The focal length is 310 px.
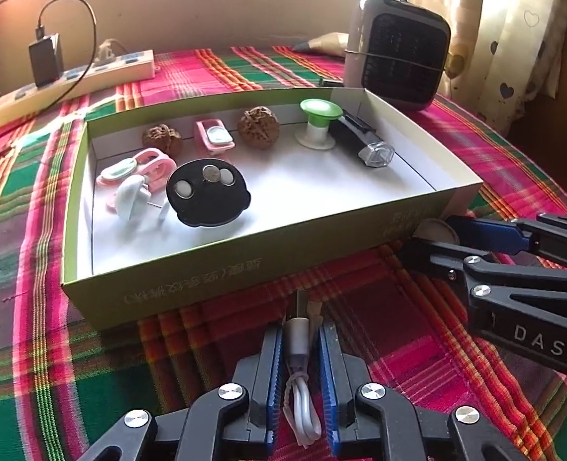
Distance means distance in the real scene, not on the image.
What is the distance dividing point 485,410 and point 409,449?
9.3cm

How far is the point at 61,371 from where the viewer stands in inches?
3.88

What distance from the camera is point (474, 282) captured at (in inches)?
4.19

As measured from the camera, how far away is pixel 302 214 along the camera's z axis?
0.179 meters

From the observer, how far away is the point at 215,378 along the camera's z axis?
0.110 meters

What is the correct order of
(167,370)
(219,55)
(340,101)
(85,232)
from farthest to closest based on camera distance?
(219,55) > (340,101) > (85,232) > (167,370)

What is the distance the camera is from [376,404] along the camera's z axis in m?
0.068

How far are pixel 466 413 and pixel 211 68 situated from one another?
43.5cm

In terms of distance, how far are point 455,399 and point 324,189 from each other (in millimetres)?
145

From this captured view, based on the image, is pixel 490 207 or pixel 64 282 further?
pixel 490 207

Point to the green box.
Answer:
(249, 264)

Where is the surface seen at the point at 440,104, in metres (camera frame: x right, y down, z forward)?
(0.236, -0.197, 0.398)

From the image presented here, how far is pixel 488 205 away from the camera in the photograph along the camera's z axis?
220mm

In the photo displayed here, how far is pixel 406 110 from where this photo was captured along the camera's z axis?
0.329m

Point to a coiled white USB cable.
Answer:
(299, 364)

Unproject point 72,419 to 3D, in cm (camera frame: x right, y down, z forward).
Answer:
(-8.9, 7.5, 8.6)

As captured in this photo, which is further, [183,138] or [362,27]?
[362,27]

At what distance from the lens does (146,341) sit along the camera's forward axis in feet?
0.381

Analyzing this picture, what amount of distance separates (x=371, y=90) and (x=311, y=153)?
143 mm
